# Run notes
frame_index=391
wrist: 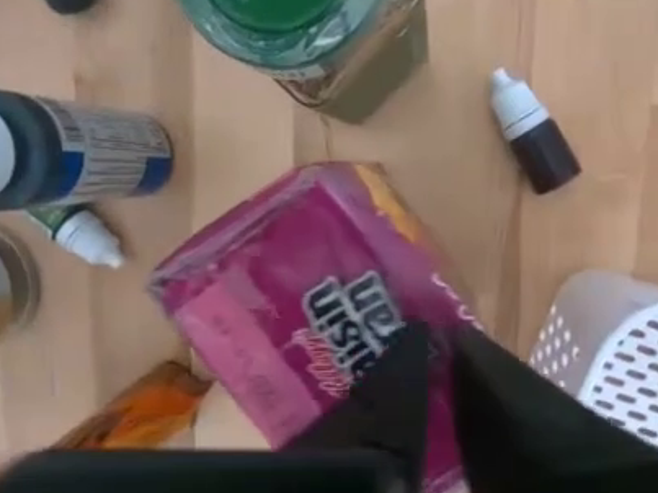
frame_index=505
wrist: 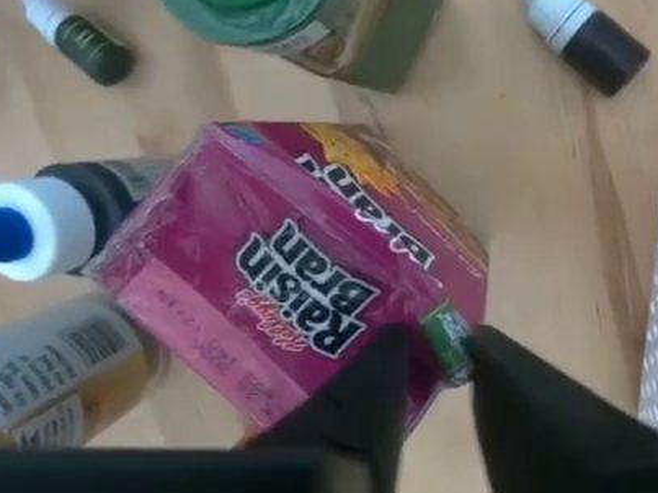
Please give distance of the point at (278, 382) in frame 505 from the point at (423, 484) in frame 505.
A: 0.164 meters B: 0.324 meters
A
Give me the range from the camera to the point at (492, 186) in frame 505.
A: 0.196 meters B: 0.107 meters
A
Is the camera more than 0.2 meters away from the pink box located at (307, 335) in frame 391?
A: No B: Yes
A
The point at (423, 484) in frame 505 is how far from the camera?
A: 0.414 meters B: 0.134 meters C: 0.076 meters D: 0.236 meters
D
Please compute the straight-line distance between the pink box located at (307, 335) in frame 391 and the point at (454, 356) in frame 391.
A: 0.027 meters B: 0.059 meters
A
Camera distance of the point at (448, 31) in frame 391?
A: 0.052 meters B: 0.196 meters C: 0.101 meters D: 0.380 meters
B
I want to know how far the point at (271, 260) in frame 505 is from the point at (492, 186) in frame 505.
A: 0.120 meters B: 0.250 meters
A
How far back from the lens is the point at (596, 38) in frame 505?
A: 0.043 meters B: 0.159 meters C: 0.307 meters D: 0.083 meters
B
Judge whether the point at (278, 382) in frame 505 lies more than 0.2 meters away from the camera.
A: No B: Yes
A
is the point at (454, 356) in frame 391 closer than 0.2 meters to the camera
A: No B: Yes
B
